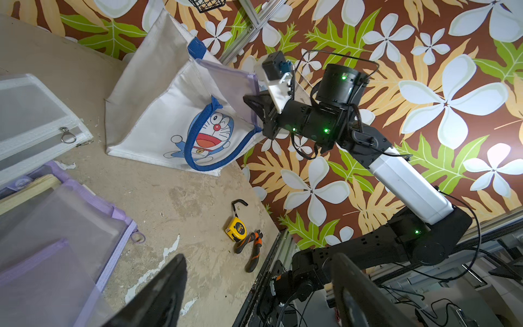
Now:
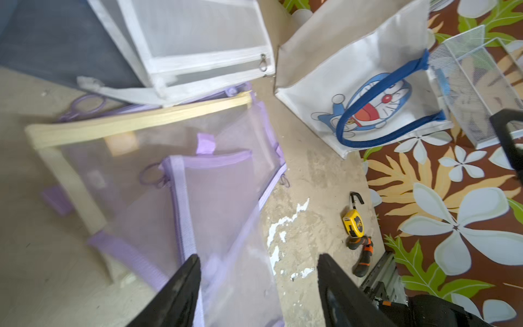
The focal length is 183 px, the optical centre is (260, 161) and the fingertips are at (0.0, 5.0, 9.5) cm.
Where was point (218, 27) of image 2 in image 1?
out of view
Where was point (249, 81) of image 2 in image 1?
[52, 160]
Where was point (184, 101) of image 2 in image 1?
out of view
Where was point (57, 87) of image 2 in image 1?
out of view
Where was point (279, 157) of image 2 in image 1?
[121, 220]
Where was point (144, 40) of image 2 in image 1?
out of view
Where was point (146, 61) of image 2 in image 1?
out of view
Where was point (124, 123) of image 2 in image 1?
out of view
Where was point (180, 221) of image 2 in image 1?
out of view
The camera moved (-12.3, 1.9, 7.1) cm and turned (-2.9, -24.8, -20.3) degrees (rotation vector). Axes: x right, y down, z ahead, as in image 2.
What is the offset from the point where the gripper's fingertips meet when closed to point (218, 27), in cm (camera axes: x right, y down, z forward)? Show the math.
Match in image 1: out of view, so can't triangulate
Depth by eye: about 23.2 cm
Right of the camera: about -5.4 cm
Down from the camera: about -15.9 cm
Offset = (right, down, depth) - fingertips = (-5.4, -15.9, 23.2) - (0.0, 5.0, 9.5) = (-5.4, -20.9, 13.7) cm
Is that point where the fingertips would close? no
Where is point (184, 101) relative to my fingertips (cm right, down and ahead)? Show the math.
Match in image 1: out of view, so can't triangulate
Depth by eye: about 19.7 cm
Right of the camera: about -8.1 cm
Down from the camera: about -6.1 cm
Offset = (right, down, depth) - fingertips = (-8.1, -6.1, 19.7) - (0.0, 5.0, 9.5) = (-8.1, -11.1, 10.2) cm
Is that point where the fingertips would close? no
